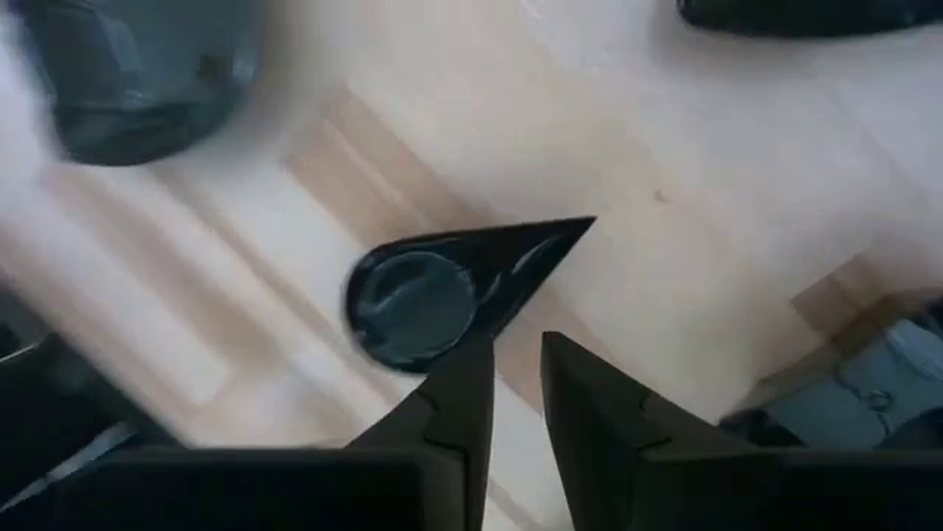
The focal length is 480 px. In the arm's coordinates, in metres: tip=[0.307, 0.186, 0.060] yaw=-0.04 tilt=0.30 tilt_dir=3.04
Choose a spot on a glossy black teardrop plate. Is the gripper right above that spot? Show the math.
Glossy black teardrop plate: pixel (439, 286)
Where the gripper would land: (547, 281)
Offset right in the picture ~ -0.031 m
Offset up in the picture ~ -0.001 m
Picture right, in the arm's axes = (cos(yaw), sin(yaw)) = (cos(-0.04), sin(-0.04)) = (0.999, -0.040)
Picture up, in the arm's axes = (-sin(yaw), cos(yaw)) = (0.040, 0.999)
Move = offset right * picture right + offset up * picture up = -0.031 * (0.999, -0.040) + (-0.001) * (0.040, 0.999) = (-0.031, 0.000) m
New position = tip + move = (0.307, 0.186) + (-0.031, 0.000) = (0.276, 0.186) m
Length of the move = sqrt((-0.031)**2 + 0.000**2) = 0.031 m
Lined up (within 0.02 m)? 0.031 >= 0.02, so no
